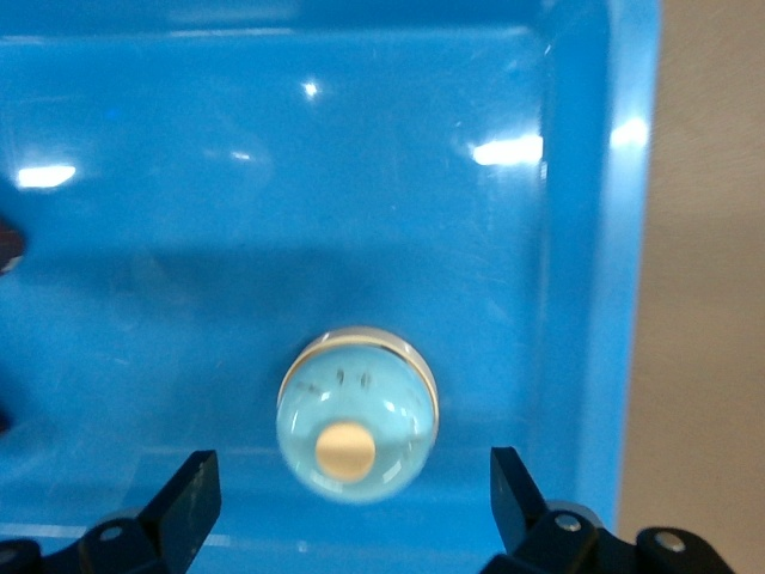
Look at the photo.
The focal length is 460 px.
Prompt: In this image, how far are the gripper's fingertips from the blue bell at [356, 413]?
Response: Around 2.0 centimeters

